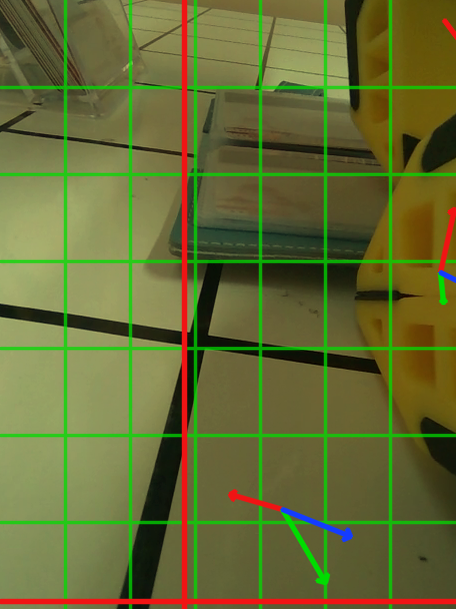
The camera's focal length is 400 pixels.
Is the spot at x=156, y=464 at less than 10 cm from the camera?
Yep
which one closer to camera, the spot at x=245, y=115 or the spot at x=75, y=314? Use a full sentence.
The spot at x=245, y=115 and the spot at x=75, y=314 differ in depth, and the closer of them is the spot at x=75, y=314.
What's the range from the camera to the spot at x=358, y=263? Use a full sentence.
Seen from the camera, the spot at x=358, y=263 lies at a depth of 9.7 cm.
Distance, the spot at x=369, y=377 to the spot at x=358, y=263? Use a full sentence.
As the crow flies, the spot at x=369, y=377 to the spot at x=358, y=263 is 3.0 cm.
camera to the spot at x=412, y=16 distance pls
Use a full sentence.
Along the camera's viewing axis, the spot at x=412, y=16 is 10.3 cm out.
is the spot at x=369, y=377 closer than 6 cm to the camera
Nope
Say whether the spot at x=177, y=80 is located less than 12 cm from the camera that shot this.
Nope
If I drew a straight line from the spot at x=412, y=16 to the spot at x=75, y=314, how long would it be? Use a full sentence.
The actual distance between the spot at x=412, y=16 and the spot at x=75, y=314 is close to 11.5 cm.
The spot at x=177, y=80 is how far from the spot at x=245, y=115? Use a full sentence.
The distance of the spot at x=245, y=115 from the spot at x=177, y=80 is about 13.9 cm.
